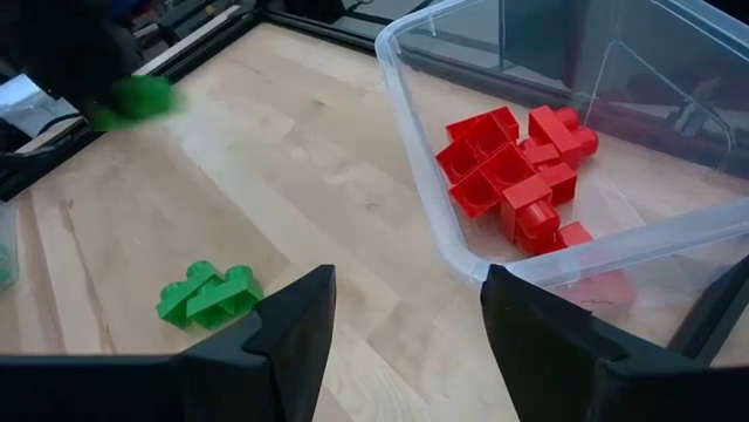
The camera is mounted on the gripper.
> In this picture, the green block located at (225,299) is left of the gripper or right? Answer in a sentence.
With respect to the fingers, the green block located at (225,299) is located on the left.
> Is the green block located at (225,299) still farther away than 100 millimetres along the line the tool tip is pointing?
Yes
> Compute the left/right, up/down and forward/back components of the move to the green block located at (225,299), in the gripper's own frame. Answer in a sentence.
In the end effector's own frame, reaching the green block located at (225,299) takes a move of 149 millimetres to the left, 140 millimetres down and 200 millimetres forward.
